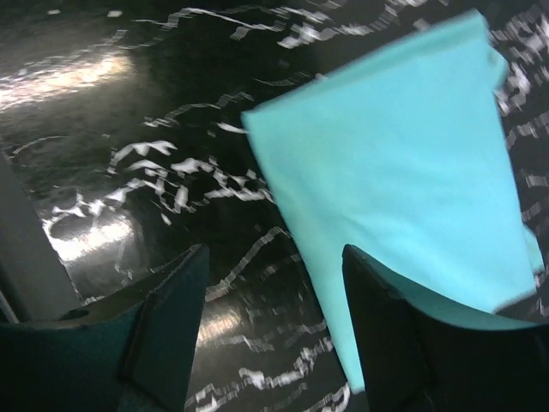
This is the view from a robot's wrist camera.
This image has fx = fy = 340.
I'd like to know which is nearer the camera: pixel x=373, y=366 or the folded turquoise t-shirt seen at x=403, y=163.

Pixel x=373, y=366

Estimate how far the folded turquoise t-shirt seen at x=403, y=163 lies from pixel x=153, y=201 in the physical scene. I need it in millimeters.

Approximately 173 mm

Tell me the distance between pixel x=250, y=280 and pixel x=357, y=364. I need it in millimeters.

Approximately 109 mm

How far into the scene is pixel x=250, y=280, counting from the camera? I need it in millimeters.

Approximately 235 mm

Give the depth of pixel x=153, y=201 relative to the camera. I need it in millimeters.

Approximately 208 mm

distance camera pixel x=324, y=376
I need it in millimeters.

Approximately 266 mm

